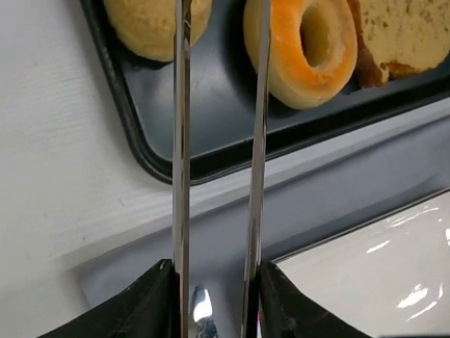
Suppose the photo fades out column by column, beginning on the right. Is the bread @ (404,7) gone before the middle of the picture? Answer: Yes.
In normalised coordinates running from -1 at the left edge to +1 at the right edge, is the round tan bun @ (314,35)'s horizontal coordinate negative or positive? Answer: Positive.
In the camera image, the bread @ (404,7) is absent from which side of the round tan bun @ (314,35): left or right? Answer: Left.
